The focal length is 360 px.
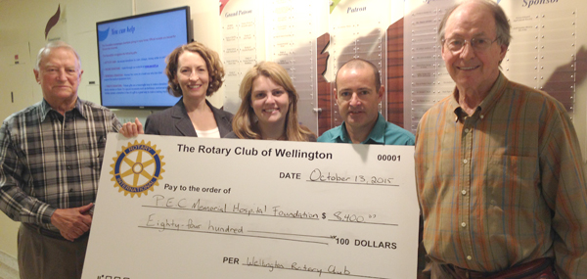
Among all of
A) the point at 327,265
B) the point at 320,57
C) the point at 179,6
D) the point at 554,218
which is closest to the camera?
the point at 554,218

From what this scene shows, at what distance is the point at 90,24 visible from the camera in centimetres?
335

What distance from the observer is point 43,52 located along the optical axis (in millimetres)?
1823

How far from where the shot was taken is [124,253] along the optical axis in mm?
1484

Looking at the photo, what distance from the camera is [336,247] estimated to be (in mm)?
1325

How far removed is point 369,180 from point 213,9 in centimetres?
188

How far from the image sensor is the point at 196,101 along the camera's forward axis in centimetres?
205

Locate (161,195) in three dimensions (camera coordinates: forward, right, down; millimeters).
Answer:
(1524, -561, 238)

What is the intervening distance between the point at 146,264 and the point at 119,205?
291mm

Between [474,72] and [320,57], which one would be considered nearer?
[474,72]

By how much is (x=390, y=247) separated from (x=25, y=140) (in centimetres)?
180

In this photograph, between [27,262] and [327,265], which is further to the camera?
[27,262]

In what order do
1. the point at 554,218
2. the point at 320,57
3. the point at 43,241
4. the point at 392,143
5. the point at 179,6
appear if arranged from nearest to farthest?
the point at 554,218 < the point at 392,143 < the point at 43,241 < the point at 320,57 < the point at 179,6

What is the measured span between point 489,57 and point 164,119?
1589 millimetres

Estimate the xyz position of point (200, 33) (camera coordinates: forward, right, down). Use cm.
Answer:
(270, -70, -80)

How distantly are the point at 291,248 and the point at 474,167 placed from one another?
27.7 inches

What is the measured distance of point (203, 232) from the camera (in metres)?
1.45

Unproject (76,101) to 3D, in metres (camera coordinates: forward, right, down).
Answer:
(1.86, -1.13, -0.20)

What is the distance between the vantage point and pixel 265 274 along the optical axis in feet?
4.47

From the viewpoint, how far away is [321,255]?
4.36 feet

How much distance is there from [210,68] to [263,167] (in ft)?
2.87

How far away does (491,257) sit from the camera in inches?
43.3

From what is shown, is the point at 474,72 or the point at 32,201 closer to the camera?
the point at 474,72
